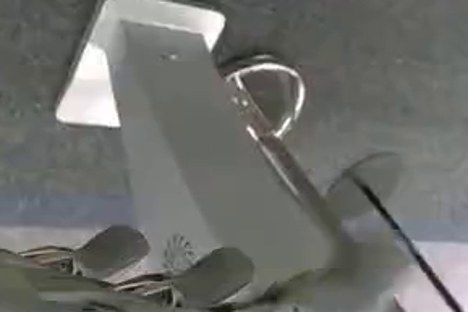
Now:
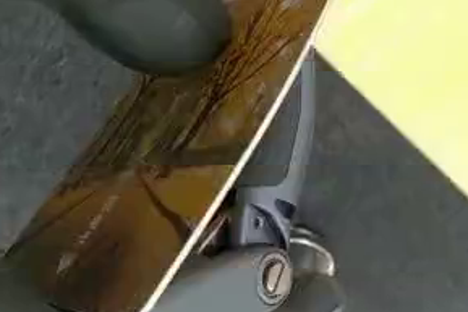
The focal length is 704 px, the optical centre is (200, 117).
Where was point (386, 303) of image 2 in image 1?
[366, 101]
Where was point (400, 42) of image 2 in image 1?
out of view
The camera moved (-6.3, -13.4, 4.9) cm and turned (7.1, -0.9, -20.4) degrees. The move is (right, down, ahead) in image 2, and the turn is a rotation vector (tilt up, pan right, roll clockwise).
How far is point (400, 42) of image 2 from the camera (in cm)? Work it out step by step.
In image 1: out of view, so can't triangulate
Depth by eye ~ 30.1 cm
